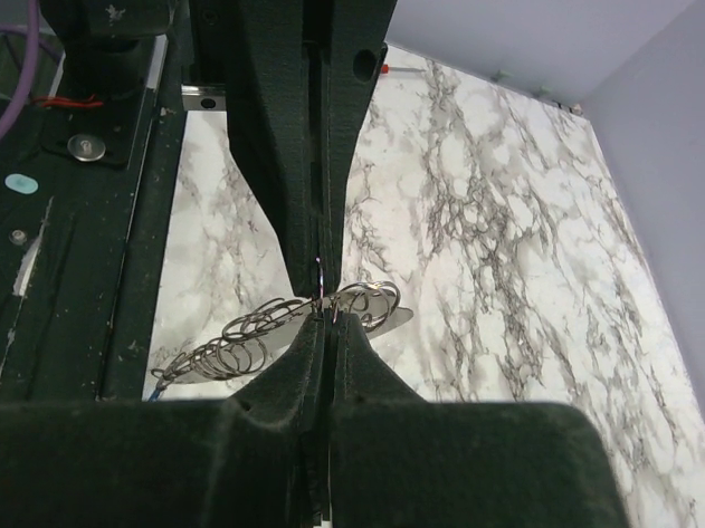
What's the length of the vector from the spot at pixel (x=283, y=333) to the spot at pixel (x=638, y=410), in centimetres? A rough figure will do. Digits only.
56
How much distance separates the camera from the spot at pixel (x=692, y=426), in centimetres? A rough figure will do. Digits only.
58
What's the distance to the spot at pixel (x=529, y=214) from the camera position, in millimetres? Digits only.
627
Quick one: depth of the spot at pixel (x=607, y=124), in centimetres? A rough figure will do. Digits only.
81
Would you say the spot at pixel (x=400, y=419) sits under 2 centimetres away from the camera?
no
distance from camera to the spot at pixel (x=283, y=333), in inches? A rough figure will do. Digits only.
7
